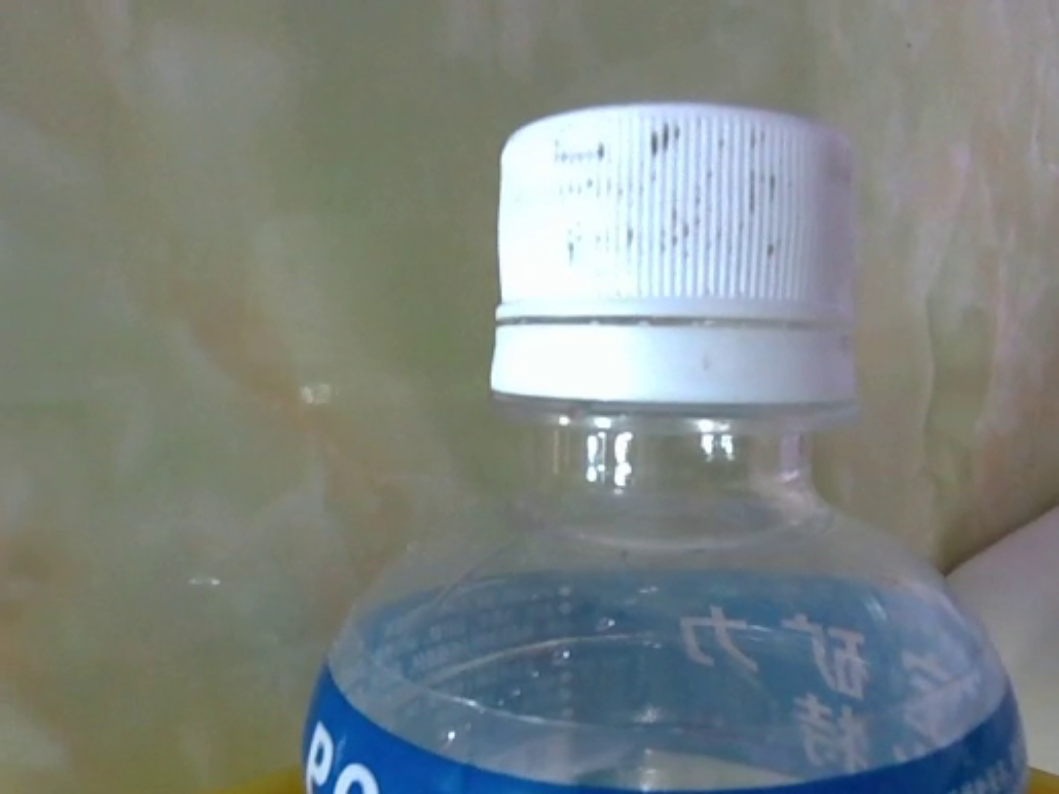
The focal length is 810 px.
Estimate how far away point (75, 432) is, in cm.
7.5
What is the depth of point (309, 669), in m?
0.093
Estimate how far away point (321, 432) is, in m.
0.090
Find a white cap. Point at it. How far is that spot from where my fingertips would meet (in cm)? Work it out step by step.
Where the fingertips would meet: at (657, 745), depth ≈ 9.5 cm
White cap: at (677, 258), depth ≈ 7.1 cm
Forward = object depth - fingertip depth = 7.1 - 9.5 = -2.4 cm
Right of the fingertips ≈ 0.2 cm
Down from the fingertips ≈ -5.0 cm
Distance = √(forward² + right² + down²) = √((-2.4)² + 0.2² + (-5.0)²) = 5.5 cm
